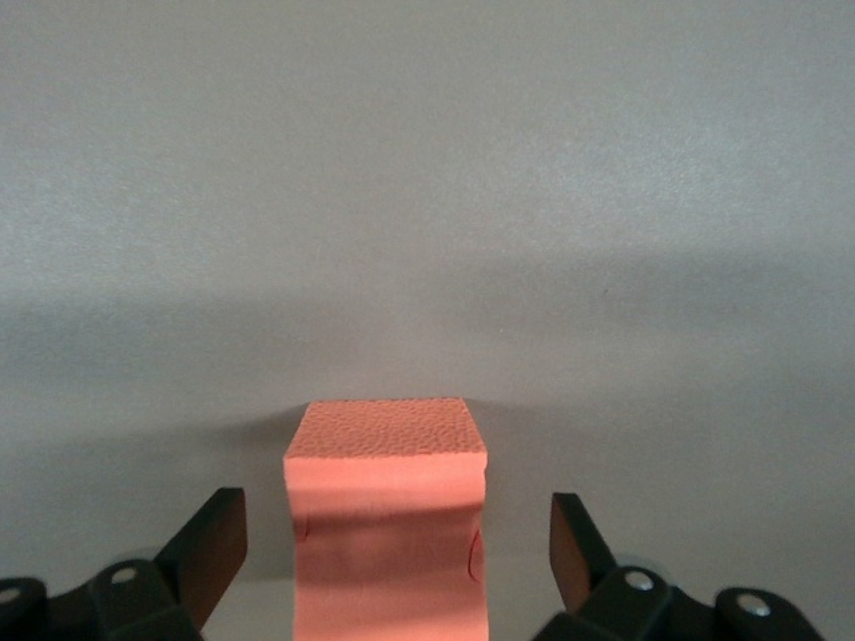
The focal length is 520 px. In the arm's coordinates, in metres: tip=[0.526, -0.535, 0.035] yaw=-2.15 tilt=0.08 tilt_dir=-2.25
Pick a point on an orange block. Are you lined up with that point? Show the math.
Orange block: pixel (388, 534)
Where the gripper would land: (399, 521)
Offset right in the picture: about -0.003 m
Offset up in the picture: about 0.006 m (measured parallel to the ground, though from here the point appears below the landing spot)
Picture right, in the arm's axes = (cos(yaw), sin(yaw)) = (cos(-2.15), sin(-2.15)) = (-0.547, -0.837)
Picture up, in the arm's axes = (-sin(yaw), cos(yaw)) = (0.837, -0.547)
Move = offset right * picture right + offset up * picture up = -0.003 * (-0.547, -0.837) + 0.006 * (0.837, -0.547) = (0.007, -0.001) m
New position = tip + move = (0.526, -0.535) + (0.007, -0.001) = (0.533, -0.536) m
Length of the move = sqrt(0.007^2 + (-0.001)^2) = 0.007 m
Lined up (within 0.02 m)? 0.007 < 0.02, so yes
